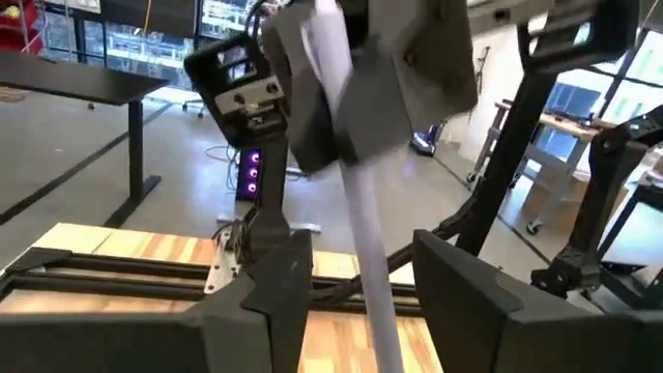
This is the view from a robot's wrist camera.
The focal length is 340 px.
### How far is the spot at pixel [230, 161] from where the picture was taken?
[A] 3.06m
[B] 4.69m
A

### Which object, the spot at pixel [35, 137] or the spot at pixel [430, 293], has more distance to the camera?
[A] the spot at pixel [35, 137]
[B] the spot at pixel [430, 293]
A

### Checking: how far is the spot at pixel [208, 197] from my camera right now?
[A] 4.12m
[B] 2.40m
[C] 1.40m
B

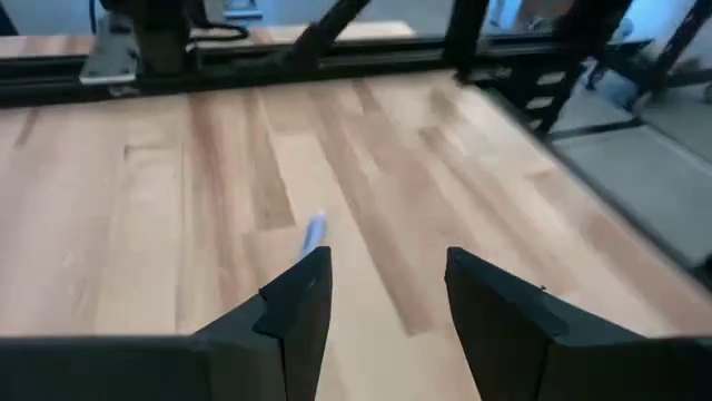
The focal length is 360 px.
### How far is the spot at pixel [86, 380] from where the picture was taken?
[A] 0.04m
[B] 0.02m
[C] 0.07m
A

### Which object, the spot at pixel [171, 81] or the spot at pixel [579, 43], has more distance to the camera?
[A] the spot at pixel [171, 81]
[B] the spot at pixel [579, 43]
B

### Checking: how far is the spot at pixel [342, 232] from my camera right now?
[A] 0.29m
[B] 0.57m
A

